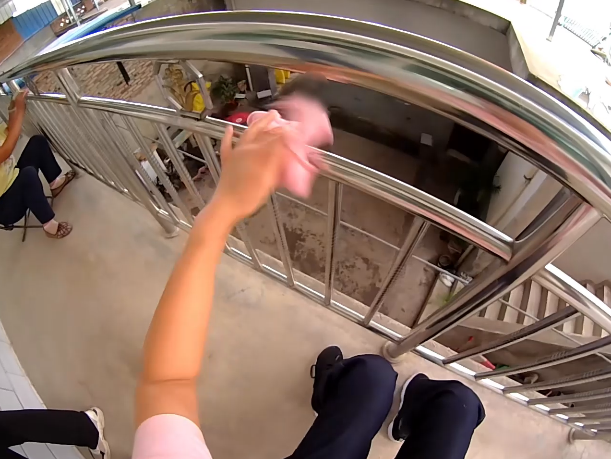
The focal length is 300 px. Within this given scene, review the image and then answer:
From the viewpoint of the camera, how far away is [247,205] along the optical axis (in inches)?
12.33

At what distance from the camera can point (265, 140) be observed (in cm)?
33.4

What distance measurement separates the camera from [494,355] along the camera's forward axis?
9.362ft

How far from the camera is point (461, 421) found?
0.397 m

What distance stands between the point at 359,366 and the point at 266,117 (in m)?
0.426

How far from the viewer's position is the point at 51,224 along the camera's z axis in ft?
4.073

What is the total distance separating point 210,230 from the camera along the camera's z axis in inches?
12.26

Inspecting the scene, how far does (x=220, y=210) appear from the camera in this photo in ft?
1.030

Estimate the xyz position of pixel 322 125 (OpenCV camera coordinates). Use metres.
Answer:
(0.023, -0.137, 0.376)

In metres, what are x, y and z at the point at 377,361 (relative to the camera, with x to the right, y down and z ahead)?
(0.133, 0.234, 0.487)

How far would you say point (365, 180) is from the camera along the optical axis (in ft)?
1.149

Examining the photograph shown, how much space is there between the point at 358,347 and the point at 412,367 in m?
0.212

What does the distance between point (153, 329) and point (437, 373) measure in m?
0.957

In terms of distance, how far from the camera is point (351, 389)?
440 mm

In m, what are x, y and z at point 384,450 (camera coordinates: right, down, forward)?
(0.262, 0.688, 0.720)
